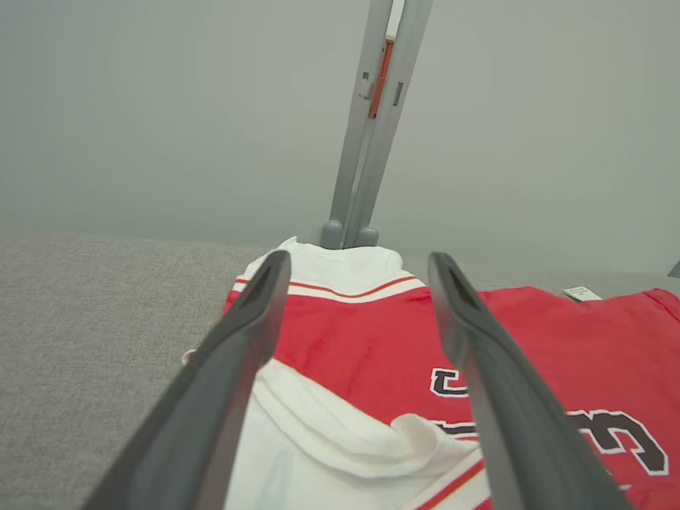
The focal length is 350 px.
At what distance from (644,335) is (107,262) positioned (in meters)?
0.465

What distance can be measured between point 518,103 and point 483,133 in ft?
0.236

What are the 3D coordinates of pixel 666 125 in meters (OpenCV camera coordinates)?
(0.649, -0.257, 0.634)

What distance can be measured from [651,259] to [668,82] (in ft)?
1.570

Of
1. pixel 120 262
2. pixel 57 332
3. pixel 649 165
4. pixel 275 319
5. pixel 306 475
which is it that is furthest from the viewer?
pixel 649 165

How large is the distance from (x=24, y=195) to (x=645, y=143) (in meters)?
1.134

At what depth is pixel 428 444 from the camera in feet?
0.571

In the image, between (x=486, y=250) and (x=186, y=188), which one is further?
(x=486, y=250)

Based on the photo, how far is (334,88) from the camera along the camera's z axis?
0.518 meters

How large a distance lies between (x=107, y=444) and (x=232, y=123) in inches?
18.48

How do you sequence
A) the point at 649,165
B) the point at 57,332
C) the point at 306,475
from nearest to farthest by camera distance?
1. the point at 306,475
2. the point at 57,332
3. the point at 649,165

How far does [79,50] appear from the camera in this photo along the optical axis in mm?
441

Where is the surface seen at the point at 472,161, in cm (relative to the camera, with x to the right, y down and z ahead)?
(24.1, -17.1, 61.0)

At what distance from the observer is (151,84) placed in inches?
18.85

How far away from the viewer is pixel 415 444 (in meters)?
0.177

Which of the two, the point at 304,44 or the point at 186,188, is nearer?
the point at 304,44

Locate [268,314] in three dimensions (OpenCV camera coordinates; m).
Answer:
(-0.017, 0.014, 0.084)

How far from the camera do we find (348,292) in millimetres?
281

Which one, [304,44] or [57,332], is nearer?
[57,332]

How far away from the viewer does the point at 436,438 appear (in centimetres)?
17.3

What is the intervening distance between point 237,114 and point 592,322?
1.712 ft

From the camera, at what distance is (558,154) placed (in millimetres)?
631

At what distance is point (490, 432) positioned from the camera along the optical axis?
0.065 m
